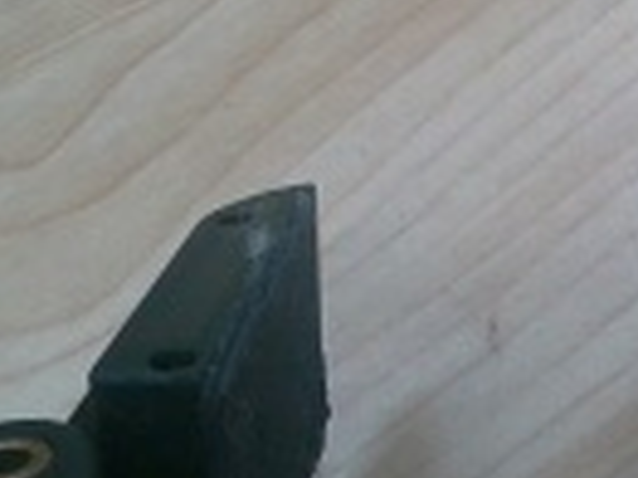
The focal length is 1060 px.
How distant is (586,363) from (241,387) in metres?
0.054

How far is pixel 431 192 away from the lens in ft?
0.437

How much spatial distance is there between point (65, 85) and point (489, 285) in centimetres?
6.8

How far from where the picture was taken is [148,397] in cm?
7.3

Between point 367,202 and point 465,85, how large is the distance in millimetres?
21

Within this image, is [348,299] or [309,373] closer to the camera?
[309,373]

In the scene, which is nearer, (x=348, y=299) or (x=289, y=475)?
(x=289, y=475)

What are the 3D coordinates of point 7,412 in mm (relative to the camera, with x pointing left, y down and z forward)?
(36, 21, 133)

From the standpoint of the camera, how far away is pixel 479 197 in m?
0.131

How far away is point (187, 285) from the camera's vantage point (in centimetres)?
8.6

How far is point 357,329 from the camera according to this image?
0.417 ft

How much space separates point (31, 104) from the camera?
0.155m

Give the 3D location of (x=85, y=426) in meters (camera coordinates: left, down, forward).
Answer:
(0.015, 0.013, 0.075)

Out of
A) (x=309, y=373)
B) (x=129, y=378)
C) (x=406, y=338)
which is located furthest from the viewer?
(x=406, y=338)

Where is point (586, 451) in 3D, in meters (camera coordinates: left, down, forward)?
(-0.030, 0.023, 0.114)

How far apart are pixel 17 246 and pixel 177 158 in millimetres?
23

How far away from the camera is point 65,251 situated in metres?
0.142

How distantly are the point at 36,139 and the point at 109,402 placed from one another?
0.085 metres

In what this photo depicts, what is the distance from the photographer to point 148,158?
14.6cm

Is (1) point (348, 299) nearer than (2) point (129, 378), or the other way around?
(2) point (129, 378)

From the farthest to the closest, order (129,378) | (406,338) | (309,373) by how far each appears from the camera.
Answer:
(406,338), (309,373), (129,378)

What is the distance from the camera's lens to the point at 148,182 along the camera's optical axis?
14.4cm
